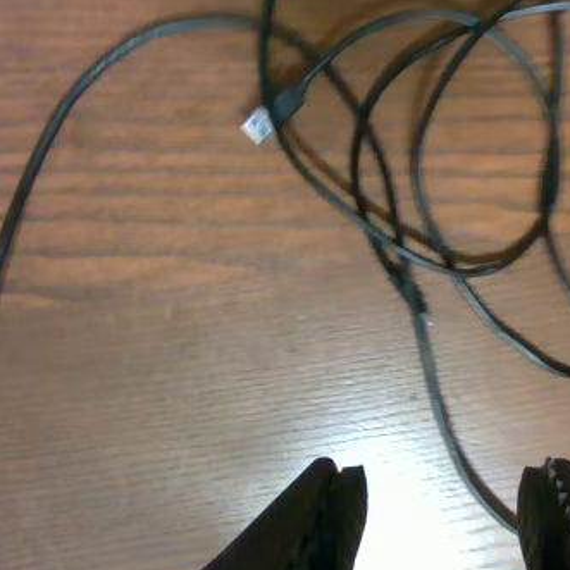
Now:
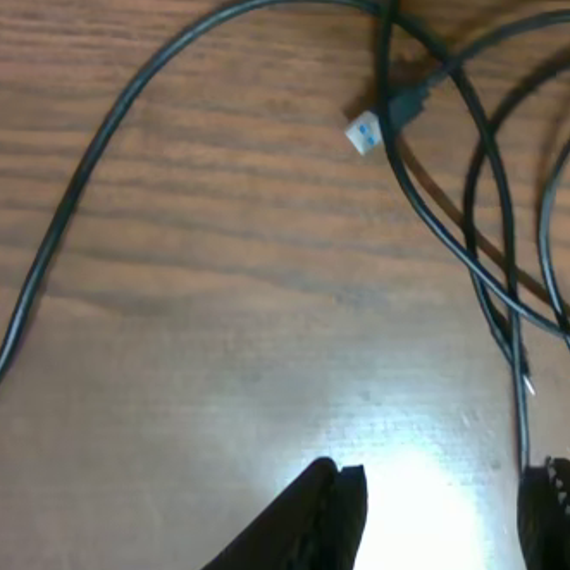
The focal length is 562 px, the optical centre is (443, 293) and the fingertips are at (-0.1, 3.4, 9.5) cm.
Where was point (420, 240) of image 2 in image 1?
[319, 210]
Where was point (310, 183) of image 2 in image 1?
[221, 173]
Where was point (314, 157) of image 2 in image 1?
[221, 151]
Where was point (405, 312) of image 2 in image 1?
[315, 273]
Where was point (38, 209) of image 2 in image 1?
out of view
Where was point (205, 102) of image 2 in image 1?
[124, 117]
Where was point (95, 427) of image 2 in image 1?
[58, 405]
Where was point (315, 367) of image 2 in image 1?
[244, 329]
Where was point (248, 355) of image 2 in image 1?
[185, 325]
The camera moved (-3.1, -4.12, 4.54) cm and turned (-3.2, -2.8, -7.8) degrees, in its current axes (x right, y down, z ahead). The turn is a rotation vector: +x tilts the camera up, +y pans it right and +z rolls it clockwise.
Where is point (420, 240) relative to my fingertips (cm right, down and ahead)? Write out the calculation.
In image 1: (319, 210)
Lens distortion: small
Corrected for the turn = (319, 210) rotated by (3.2, 2.8, 7.8) degrees = (361, 164)
Disparity in y = 164 - 240 = -76 px
Pixels from centre = 164 - 293 = -129 px
Depth = (focal length · move down - pixels from centre · move ahead) / disparity = (562 · (-4.12) - (-129) · 4.54) / (-76) = (-2315.44 - (-585.66)) / (-76) = -1729.78 / (-76) = 22.8 cm
Right of the camera = (x - centre x) · depth / focal length = (420 - 443) · 22.8 / 562 = -0.9 cm
Down from the camera = (y - centre y) · depth / focal length = (240 - 293) · 22.8 / 562 = -2.2 cm
From the fingertips = (right, down, depth) - fingertips = (-0.9, -2.2, 22.8) - (-0.1, 3.4, 9.5) = (-0.8, -5.6, 13.3) cm
Between the fingers? no
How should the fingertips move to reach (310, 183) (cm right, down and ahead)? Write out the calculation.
In image 1: (221, 173)
Lens distortion: small
Corrected for the turn = (221, 173) rotated by (3.2, 2.8, 7.8) degrees = (269, 115)
Disparity in y = 115 - 183 = -68 px
Pixels from centre = 115 - 293 = -178 px
Depth = (focal length · move down - pixels from centre · move ahead) / disparity = (562 · (-4.12) - (-178) · 4.54) / (-68) = (-2315.44 - (-808.12)) / (-68) = -1507.32 / (-68) = 22.2 cm
Right of the camera = (x - centre x) · depth / focal length = (310 - 443) · 22.2 / 562 = -5.3 cm
Down from the camera = (y - centre y) · depth / focal length = (183 - 293) · 22.2 / 562 = -4.3 cm
From the fingertips = (right, down, depth) - fingertips = (-5.3, -4.3, 22.2) - (-0.1, 3.4, 9.5) = (-5.2, -7.7, 12.7) cm
Between the fingers? no
